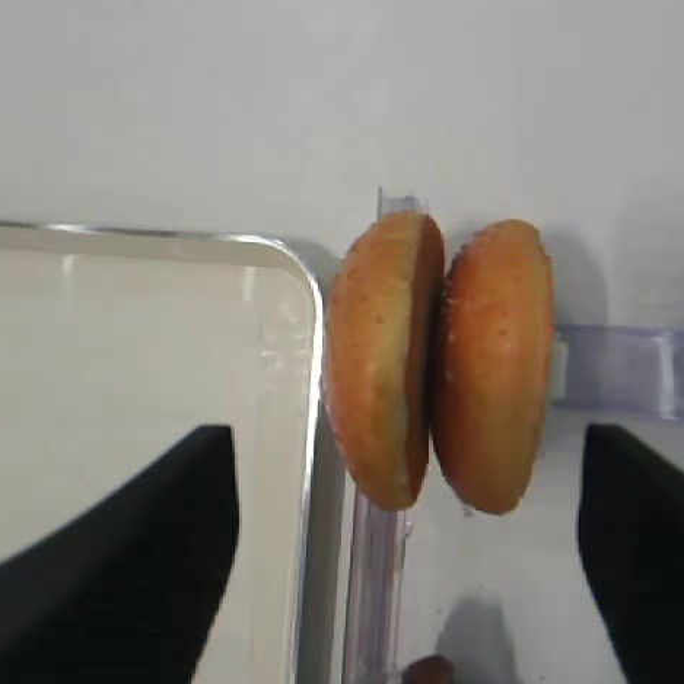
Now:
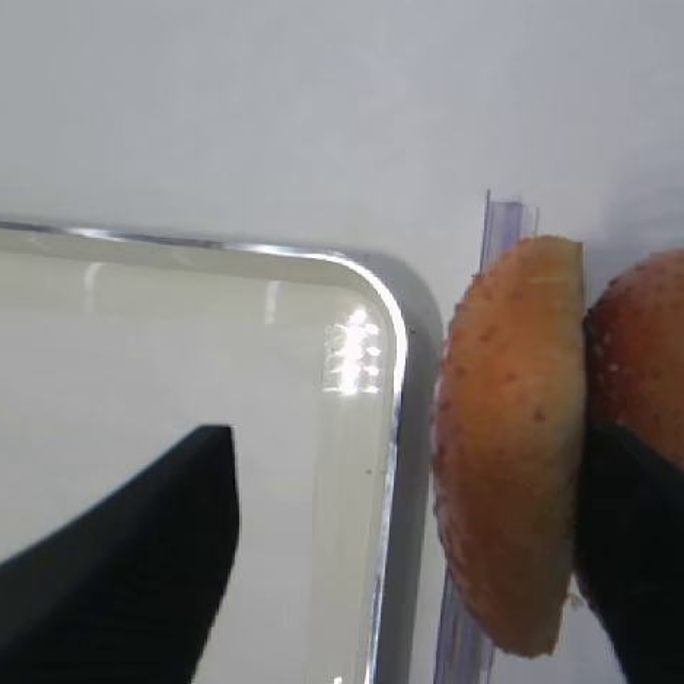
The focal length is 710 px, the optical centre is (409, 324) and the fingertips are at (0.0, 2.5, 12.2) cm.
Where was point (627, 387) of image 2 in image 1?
[457, 313]
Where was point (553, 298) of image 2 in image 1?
[397, 247]
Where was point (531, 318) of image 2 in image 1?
[381, 260]
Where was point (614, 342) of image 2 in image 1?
[453, 284]
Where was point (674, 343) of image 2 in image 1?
[483, 278]
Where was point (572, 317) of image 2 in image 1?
[410, 259]
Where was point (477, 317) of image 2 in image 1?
[349, 263]
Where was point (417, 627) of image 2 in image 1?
[340, 542]
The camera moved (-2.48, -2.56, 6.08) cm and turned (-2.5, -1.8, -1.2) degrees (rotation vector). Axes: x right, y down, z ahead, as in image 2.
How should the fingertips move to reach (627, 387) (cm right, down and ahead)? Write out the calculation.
Match in image 1: (457, 313)
Lens distortion: small
With the camera's turn undone = (457, 313) rotated by (2.5, 1.8, 1.2) degrees = (480, 283)
Parallax in x = 480 − 627 = -147 px
Pixels from centre = 480 − 409 = 71 px
Depth = (focal length × move right − pixels from centre × move ahead) ÷ parallax = (710 × (-2.48) − 71 × 6.08) ÷ (-147) = (-1760.8 − 431.68) ÷ (-147) = -2192.48 ÷ (-147) = 14.9 cm
Right of the camera = (x − centre x) × depth ÷ focal length = (627 − 409) × 14.9 ÷ 710 = 4.6 cm
Down from the camera = (y − centre y) × depth ÷ focal length = (387 − 324) × 14.9 ÷ 710 = 1.3 cm
From the fingertips = (right, down, depth) − fingertips = (4.6, 1.3, 14.9) − (0.0, 2.5, 12.2) = (4.6, -1.2, 2.7) cm
Between the fingers? no
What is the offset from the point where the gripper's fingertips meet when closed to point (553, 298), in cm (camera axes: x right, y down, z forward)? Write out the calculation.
Match in image 1: (397, 247)
Lens distortion: small
With the camera's turn undone = (397, 247) rotated by (2.5, 1.8, 1.2) degrees = (421, 215)
Parallax in x = 421 − 553 = -132 px
Pixels from centre = 421 − 409 = 12 px
Depth = (focal length × move right − pixels from centre × move ahead) ÷ parallax = (710 × (-2.48) − 12 × 6.08) ÷ (-132) = (-1760.8 − 72.96) ÷ (-132) = -1833.76 ÷ (-132) = 13.9 cm
Right of the camera = (x − centre x) × depth ÷ focal length = (553 − 409) × 13.9 ÷ 710 = 2.8 cm
Down from the camera = (y − centre y) × depth ÷ focal length = (298 − 324) × 13.9 ÷ 710 = -0.5 cm
From the fingertips = (right, down, depth) − fingertips = (2.8, -0.5, 13.9) − (0.0, 2.5, 12.2) = (2.8, -3.0, 1.7) cm
Between the fingers? no
